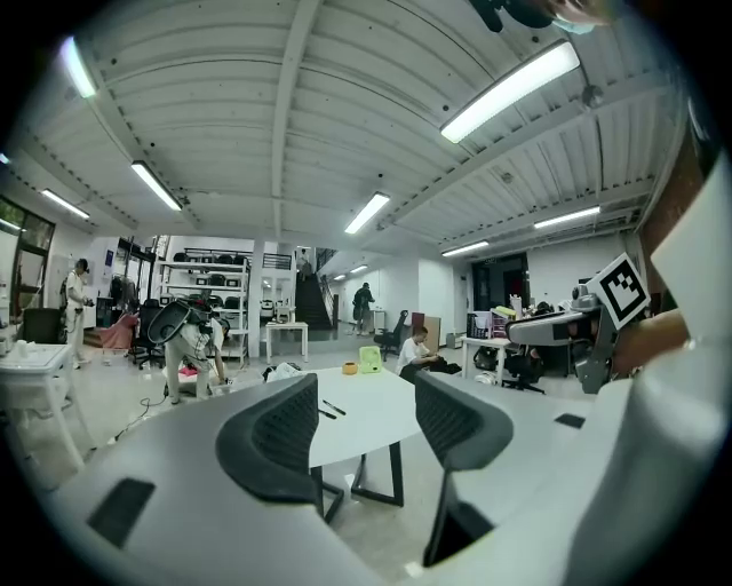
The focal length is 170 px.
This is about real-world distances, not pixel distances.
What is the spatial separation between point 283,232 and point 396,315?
359.6 cm

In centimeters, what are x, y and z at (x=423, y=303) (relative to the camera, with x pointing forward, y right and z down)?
(416.1, 137.9, 32.7)

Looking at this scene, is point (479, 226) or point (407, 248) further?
point (407, 248)

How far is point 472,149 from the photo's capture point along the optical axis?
1441 millimetres

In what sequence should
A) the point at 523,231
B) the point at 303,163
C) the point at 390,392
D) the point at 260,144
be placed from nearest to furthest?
the point at 390,392
the point at 260,144
the point at 303,163
the point at 523,231

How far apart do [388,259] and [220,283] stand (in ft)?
14.375

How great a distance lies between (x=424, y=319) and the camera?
3.922 meters

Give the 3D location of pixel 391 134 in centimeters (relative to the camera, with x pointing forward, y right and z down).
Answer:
(141.1, 24.2, -160.9)

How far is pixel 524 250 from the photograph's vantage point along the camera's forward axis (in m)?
3.774

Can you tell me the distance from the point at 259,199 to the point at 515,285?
257.94 inches

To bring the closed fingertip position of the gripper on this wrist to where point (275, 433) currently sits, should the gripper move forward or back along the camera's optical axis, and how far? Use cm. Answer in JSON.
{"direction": "back", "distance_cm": 5.5}

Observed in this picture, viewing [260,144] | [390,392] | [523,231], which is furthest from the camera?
[523,231]

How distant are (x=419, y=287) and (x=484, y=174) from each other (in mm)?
2786

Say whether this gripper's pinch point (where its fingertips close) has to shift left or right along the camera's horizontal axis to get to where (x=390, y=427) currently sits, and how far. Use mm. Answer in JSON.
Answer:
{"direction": "right", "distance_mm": 68}

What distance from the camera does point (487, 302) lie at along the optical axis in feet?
15.619

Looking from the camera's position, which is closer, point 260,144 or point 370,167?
point 260,144

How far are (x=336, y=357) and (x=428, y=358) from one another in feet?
7.258

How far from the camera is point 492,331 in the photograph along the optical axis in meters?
1.816

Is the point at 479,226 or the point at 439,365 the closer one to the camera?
the point at 439,365

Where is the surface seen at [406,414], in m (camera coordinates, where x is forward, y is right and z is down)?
(0.566, 0.146, 0.472)

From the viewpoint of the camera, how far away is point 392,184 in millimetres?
2236

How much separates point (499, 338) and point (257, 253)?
179.30 inches

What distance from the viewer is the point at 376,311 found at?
17.189 feet

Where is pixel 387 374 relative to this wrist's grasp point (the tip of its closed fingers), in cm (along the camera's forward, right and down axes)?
(85.4, 10.5, 44.7)

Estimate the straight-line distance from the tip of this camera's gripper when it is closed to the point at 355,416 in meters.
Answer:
0.616

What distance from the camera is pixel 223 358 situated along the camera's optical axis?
2.695 m

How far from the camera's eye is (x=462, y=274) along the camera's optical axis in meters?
5.056
